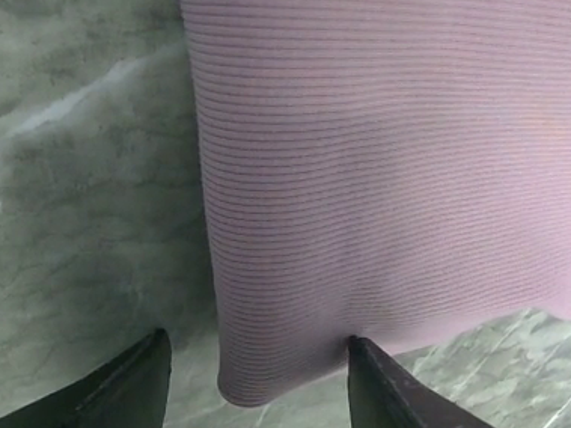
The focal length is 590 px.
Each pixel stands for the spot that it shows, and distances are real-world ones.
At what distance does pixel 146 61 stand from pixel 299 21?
1.16 inches

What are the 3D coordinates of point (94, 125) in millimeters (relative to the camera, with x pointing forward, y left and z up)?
(116, 37, 17)

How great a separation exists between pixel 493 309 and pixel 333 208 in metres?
0.072

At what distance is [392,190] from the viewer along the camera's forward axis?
0.138 m

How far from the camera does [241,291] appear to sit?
0.132 meters

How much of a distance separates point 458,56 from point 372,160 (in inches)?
1.11

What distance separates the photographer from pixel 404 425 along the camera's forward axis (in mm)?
86

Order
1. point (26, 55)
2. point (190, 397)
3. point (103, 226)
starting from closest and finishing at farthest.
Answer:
point (26, 55) < point (103, 226) < point (190, 397)

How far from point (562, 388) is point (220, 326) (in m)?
0.182

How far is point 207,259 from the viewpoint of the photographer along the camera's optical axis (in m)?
0.142

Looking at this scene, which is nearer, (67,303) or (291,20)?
(291,20)

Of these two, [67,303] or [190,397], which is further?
[190,397]

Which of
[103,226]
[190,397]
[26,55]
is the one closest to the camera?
[26,55]

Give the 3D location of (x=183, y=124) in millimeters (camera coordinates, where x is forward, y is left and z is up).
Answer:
(123, 21, 18)

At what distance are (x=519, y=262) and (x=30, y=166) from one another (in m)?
0.131

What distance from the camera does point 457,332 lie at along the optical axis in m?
0.174

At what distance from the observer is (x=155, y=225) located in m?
0.132

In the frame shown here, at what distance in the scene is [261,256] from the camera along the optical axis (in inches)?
5.02

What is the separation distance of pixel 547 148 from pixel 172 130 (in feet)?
0.319

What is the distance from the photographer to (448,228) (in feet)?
0.498

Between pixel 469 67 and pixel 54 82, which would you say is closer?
pixel 54 82

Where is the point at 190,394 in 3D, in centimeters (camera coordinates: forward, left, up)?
(16.1, 2.7, -5.1)

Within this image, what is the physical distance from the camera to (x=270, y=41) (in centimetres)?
11.0
